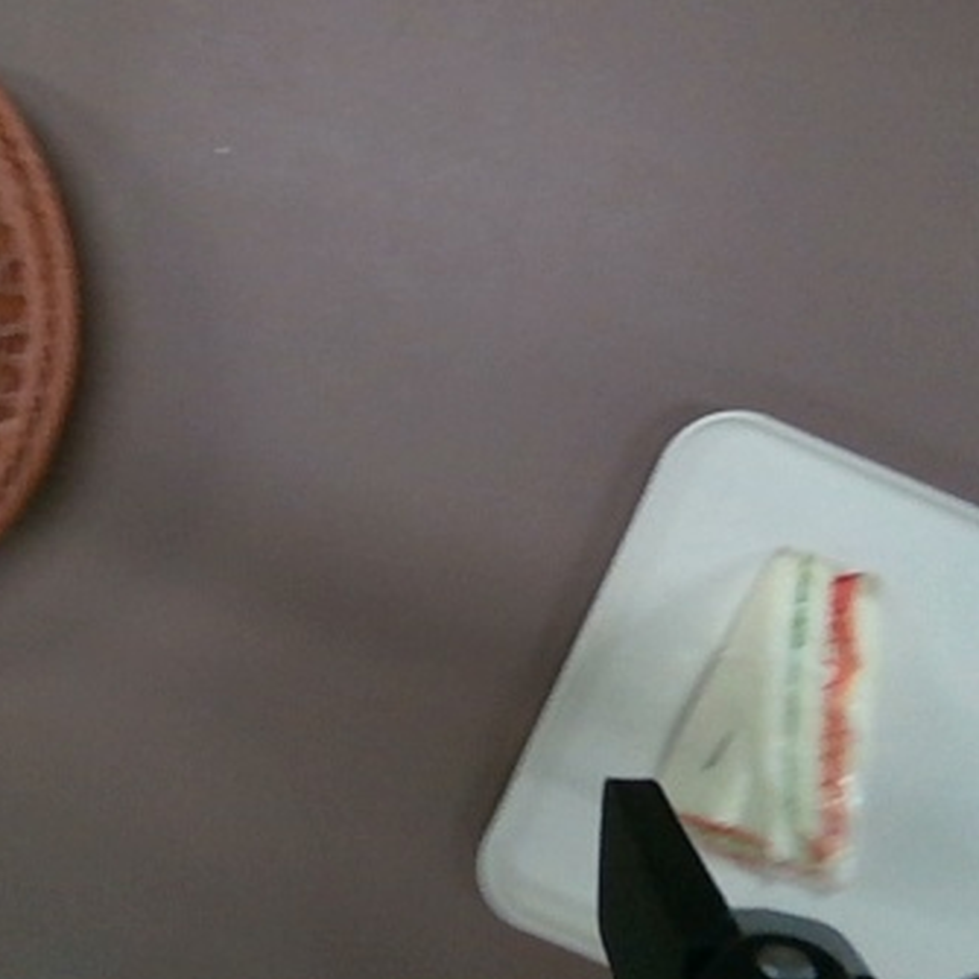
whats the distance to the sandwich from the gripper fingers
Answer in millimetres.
422
